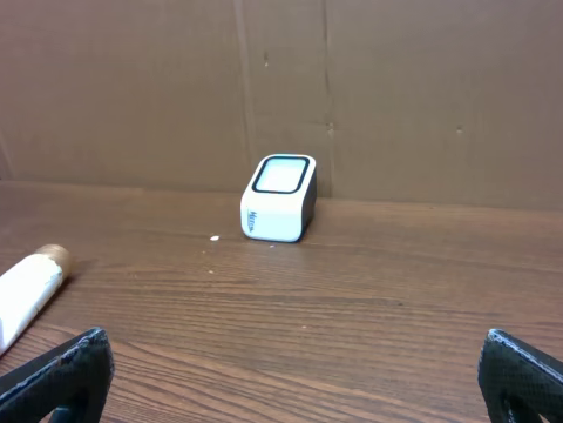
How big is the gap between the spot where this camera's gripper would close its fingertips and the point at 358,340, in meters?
0.282

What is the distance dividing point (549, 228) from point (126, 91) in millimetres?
745

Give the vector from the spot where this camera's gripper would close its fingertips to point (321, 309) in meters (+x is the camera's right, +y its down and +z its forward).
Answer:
(0.040, 0.068, 0.303)

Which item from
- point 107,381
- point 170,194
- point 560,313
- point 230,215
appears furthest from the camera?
point 170,194

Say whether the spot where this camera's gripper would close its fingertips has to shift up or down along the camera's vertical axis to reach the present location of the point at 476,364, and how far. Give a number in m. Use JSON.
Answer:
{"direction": "down", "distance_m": 0.095}

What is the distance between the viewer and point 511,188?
0.564m

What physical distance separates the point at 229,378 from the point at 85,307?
0.705ft

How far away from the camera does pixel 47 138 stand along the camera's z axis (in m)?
0.851

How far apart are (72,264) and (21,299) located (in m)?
0.123

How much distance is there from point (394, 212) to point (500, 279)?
0.202 metres

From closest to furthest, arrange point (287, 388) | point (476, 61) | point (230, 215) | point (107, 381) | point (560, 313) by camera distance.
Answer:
point (107, 381) → point (287, 388) → point (560, 313) → point (476, 61) → point (230, 215)

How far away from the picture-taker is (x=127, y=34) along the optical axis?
683mm

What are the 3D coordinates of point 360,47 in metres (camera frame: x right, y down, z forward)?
(0.118, -0.243, 0.559)

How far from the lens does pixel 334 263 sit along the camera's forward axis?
0.475 meters

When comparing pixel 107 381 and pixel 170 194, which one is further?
pixel 170 194

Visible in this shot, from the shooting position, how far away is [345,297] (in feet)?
1.352

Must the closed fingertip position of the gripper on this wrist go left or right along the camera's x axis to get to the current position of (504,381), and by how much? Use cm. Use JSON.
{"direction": "right", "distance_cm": 4.7}

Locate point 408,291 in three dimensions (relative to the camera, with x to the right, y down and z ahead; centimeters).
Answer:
(13.9, 8.8, 41.1)

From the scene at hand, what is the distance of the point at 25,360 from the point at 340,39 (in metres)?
0.557

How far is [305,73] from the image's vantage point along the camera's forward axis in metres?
0.602

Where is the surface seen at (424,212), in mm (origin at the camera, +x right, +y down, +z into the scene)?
(222, 1, 583)

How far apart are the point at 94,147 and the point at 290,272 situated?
1.881 feet

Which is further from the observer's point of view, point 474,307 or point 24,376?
point 474,307

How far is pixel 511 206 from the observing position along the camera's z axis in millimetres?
574

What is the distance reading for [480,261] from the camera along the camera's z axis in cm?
45.2

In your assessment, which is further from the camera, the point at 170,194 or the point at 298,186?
the point at 170,194

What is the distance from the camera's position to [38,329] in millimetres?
411
